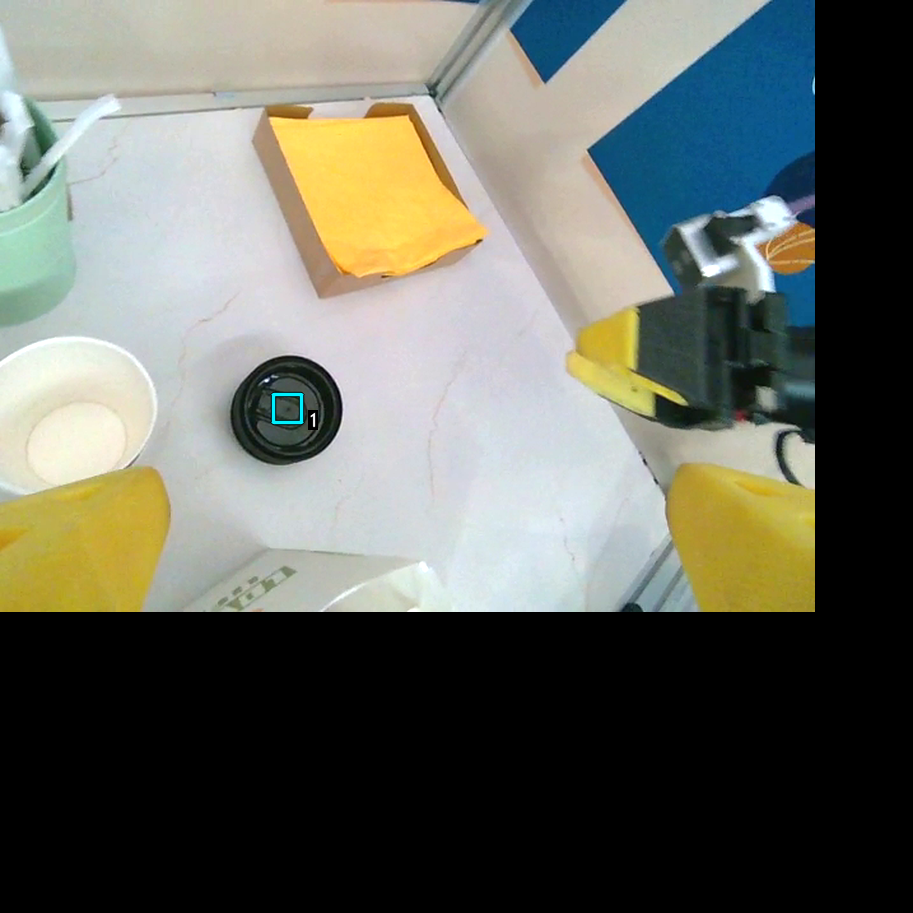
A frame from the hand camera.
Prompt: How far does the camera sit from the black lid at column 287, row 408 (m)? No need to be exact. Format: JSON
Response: {"result_m": 0.44}

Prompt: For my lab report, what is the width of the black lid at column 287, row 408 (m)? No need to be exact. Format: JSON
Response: {"result_m": 0.09}

